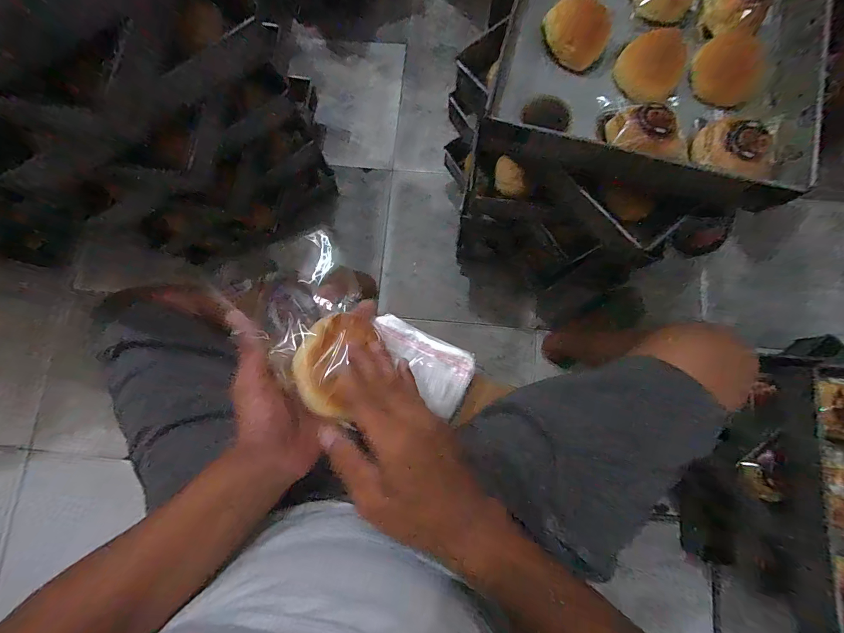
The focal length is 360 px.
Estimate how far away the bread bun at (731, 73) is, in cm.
51.7
